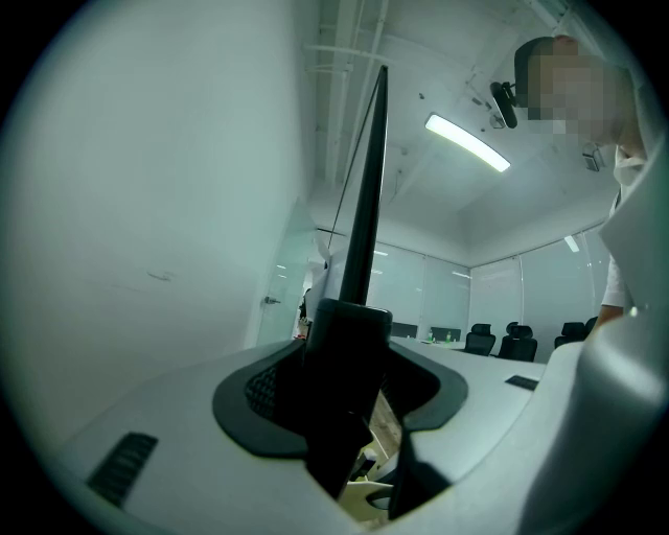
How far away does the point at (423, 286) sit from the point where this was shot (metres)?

2.527 m

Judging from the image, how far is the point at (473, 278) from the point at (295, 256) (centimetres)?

332.0 cm

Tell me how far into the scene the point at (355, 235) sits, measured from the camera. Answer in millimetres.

102 mm

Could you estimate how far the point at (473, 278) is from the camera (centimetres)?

254.8 cm

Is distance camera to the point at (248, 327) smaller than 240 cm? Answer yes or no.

yes

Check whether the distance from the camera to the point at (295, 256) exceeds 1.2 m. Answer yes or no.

yes

